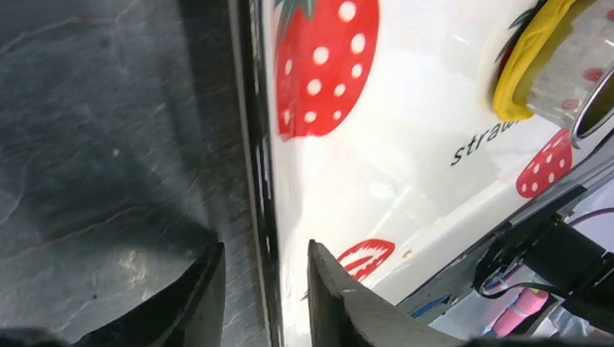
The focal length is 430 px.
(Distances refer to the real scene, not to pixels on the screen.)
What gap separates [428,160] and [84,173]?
0.159 m

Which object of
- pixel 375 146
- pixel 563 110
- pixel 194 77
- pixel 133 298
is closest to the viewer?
pixel 194 77

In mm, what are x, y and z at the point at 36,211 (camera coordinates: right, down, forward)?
(-62, 9, 93)

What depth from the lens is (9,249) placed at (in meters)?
0.094

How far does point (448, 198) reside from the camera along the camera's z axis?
0.263 metres

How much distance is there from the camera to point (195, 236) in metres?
0.136

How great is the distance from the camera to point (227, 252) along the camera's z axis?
0.152 meters

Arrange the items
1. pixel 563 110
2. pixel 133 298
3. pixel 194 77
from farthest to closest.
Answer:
1. pixel 563 110
2. pixel 133 298
3. pixel 194 77

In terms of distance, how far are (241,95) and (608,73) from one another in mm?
159

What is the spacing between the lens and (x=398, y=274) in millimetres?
287

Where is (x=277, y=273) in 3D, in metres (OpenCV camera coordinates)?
(-0.012, 0.041, 0.172)

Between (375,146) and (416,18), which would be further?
(375,146)

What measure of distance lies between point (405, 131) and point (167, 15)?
0.376 feet

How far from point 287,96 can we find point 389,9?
0.040 m

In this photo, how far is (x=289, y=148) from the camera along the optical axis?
13.5 centimetres

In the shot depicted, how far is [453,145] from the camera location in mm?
220

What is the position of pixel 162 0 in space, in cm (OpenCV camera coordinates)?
(-2.9, -3.5, 8.6)

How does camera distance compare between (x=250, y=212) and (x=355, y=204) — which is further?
(x=355, y=204)

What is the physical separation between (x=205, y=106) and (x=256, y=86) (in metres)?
0.014

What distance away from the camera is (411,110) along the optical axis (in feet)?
0.568

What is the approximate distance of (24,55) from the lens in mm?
75

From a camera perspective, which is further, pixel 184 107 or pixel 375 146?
pixel 375 146

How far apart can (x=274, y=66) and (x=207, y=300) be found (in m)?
0.061
